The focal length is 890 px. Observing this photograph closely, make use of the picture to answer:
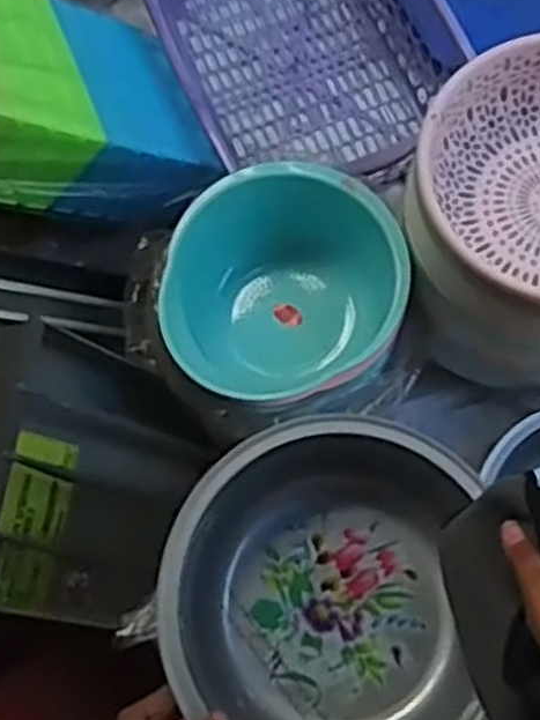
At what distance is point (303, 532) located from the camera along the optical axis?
2.338ft

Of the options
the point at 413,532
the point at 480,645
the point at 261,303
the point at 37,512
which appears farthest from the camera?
the point at 261,303

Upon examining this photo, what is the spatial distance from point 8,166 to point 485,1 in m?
0.697

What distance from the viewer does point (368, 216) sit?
839mm

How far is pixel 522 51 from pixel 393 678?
1.727 feet

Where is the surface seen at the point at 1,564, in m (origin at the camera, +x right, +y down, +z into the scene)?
(-0.222, 0.167, 0.764)

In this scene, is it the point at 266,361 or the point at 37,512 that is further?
the point at 266,361

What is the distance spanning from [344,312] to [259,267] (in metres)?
0.099

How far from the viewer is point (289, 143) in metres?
1.083

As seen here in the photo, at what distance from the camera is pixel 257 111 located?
109.9cm

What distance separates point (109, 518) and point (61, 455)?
0.242 ft

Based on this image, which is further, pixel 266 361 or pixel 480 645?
pixel 266 361

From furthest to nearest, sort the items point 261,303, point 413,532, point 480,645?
point 261,303, point 413,532, point 480,645

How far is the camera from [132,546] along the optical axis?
33.49 inches

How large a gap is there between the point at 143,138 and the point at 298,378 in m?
0.298

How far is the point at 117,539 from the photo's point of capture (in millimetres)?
843

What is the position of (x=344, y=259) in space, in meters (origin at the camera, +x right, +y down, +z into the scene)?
(0.074, -0.102, 0.897)

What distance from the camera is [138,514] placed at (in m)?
0.843

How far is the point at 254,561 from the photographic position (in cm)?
70.6

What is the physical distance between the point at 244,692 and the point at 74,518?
0.252 meters

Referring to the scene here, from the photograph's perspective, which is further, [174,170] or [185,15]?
[185,15]

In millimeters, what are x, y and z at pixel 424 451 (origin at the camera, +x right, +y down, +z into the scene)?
(110, 64, 653)

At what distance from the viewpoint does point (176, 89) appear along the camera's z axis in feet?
3.251
